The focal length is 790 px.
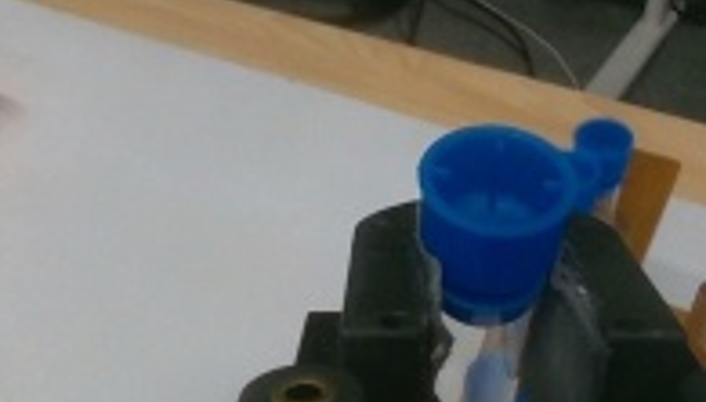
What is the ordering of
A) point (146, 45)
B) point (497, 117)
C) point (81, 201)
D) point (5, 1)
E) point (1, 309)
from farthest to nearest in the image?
point (5, 1) → point (146, 45) → point (497, 117) → point (81, 201) → point (1, 309)

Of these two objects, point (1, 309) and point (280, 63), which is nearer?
point (1, 309)

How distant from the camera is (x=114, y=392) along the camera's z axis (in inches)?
12.24

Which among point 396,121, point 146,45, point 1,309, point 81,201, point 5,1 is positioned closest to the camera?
point 1,309

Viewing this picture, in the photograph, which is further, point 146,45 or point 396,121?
point 146,45

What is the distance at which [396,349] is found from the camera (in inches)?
2.82

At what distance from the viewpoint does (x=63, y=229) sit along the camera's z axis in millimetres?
387

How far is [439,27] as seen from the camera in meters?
1.786

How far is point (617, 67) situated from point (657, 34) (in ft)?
0.536

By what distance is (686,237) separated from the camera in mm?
356

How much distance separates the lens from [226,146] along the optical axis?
43.0 cm

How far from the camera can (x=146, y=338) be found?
1.086ft

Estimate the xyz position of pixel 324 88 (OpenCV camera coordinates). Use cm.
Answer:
(-1.7, -7.1, 50.6)

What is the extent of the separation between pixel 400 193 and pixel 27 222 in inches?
7.17

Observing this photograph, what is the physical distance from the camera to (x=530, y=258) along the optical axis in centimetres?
7.0

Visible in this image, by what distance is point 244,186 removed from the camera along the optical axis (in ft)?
1.322

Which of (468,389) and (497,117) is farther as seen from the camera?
(497,117)

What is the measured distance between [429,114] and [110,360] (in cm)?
24.3

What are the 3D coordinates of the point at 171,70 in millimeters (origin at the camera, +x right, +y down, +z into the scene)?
(-110, -79, 493)

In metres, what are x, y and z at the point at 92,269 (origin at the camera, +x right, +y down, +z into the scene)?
(-0.118, 0.032, 0.364)

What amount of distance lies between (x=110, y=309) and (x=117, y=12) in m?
0.321

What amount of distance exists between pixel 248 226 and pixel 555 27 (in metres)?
1.521

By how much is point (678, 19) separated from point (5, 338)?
1.732m
